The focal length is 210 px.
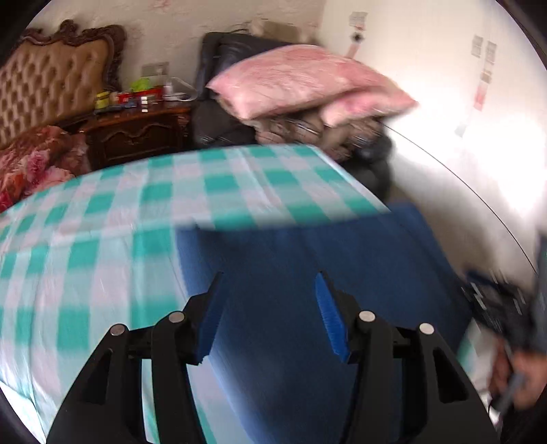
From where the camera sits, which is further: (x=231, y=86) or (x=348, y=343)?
(x=231, y=86)

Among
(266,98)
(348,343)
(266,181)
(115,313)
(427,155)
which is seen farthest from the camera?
(427,155)

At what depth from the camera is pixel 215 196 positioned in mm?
326

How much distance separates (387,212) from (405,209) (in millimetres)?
39

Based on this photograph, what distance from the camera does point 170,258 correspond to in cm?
23.0

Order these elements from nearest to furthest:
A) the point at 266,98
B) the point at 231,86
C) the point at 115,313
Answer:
the point at 115,313
the point at 266,98
the point at 231,86

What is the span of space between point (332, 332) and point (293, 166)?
1.294ft

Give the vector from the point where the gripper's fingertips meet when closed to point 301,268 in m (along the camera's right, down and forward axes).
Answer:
(0.028, 0.009, 0.070)

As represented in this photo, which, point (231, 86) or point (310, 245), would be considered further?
point (231, 86)

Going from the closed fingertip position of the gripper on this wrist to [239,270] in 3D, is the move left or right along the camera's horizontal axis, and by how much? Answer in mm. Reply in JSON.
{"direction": "left", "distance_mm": 30}

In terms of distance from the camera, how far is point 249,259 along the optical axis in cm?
19.9

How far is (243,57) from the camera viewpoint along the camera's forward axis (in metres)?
0.806

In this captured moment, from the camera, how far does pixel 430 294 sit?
19.0cm

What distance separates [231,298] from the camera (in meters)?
0.169

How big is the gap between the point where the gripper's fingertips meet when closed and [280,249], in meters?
0.081

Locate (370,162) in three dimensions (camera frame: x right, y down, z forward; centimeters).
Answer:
(45.1, -28.1, 87.2)

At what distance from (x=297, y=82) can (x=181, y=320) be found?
71.9 centimetres

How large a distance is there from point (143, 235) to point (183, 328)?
228 mm

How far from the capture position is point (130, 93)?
30.59 inches

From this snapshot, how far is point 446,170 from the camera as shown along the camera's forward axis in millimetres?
669

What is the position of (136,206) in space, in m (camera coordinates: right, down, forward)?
(-0.214, -0.027, 0.283)

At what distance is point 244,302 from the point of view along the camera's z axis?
0.169 m

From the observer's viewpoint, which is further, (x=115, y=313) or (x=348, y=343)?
(x=115, y=313)

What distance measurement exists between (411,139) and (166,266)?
107.6 cm

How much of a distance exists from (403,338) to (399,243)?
0.200 m

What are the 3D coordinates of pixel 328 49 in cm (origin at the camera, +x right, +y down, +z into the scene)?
(38.3, -119.8, 104.0)

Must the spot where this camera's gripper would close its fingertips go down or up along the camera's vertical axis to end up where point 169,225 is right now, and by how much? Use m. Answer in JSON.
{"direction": "up", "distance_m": 0.032}
